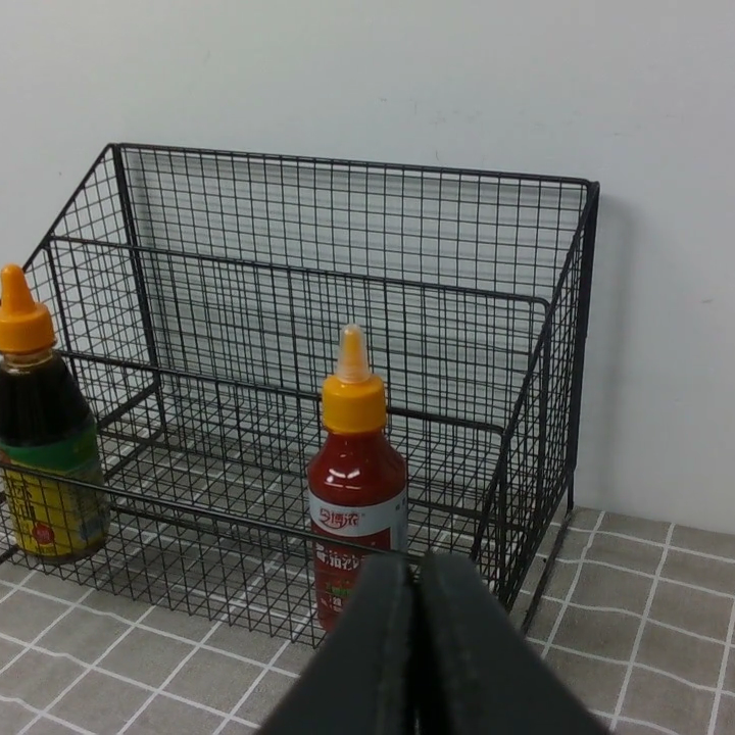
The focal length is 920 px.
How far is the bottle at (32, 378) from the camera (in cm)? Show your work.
True size ≈ 18.5 cm
Endpoints: (7, 265), (73, 560)
Size in the image = √((73 − 7)² + (560 − 265)²) = 302 px
Distance = focal length × true size / size in the image = 920 × 18.5 / 302 = 56.4 cm
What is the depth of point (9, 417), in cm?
53.0
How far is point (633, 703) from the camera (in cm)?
50.9
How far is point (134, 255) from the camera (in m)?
0.73
